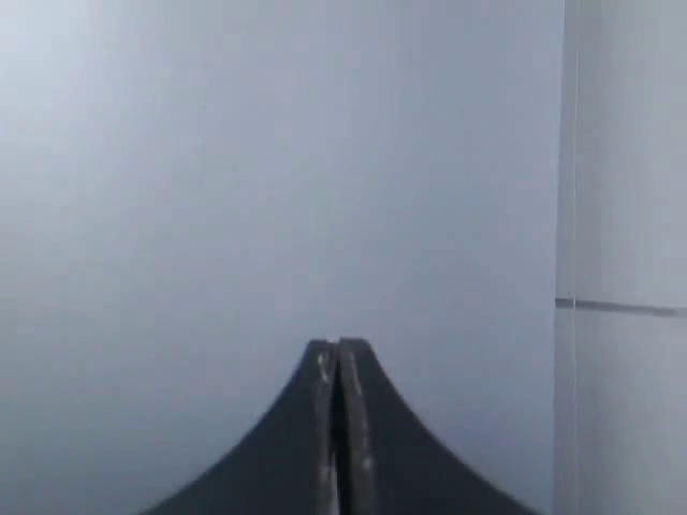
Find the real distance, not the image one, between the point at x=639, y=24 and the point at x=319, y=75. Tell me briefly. About 328 mm apart.
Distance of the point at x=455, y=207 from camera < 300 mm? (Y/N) N.
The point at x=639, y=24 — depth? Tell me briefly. Depth: 539 mm.
